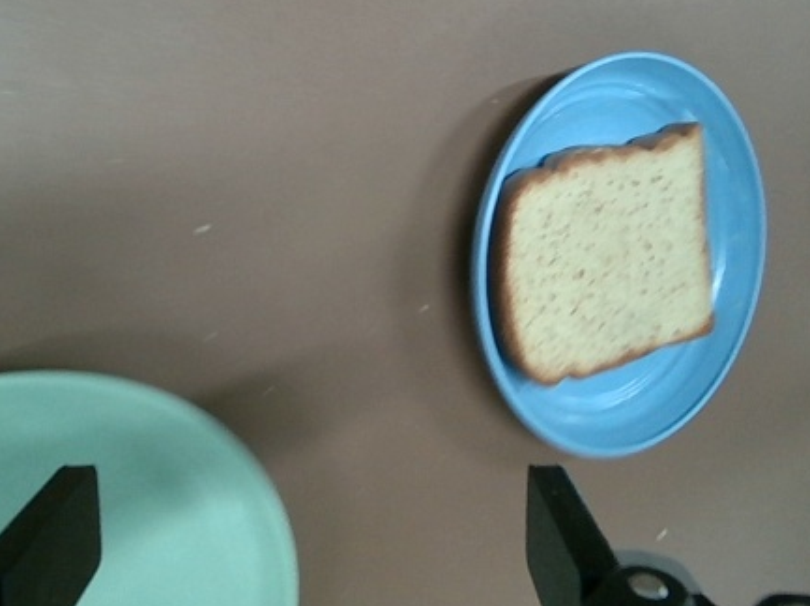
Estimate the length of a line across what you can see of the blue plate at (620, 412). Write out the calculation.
Actual size: about 19.9 cm
Edges: (619, 55), (619, 455)
Apparent size = 455 - 55 = 400 px
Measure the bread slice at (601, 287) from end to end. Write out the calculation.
Actual size: about 10.9 cm
Edges: (593, 148), (607, 368)
Apparent size = sqrt((607 - 593)^2 + (368 - 148)^2) = 220 px
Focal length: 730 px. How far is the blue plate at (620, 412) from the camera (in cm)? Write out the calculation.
Depth = focal length * actual size / apparent size = 730 * 19.9 / 400 = 36.3 cm
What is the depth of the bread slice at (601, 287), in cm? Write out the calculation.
Depth = focal length * actual size / apparent size = 730 * 10.9 / 220 = 36.2 cm
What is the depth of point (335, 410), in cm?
31.3
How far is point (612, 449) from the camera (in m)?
0.359
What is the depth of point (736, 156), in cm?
39.1
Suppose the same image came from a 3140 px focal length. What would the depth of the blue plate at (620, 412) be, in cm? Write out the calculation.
Depth = focal length * actual size / apparent size = 3140 * 19.9 / 400 = 156.2 cm
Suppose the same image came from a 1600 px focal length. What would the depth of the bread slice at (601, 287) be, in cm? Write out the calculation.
Depth = focal length * actual size / apparent size = 1600 * 10.9 / 220 = 79.3 cm
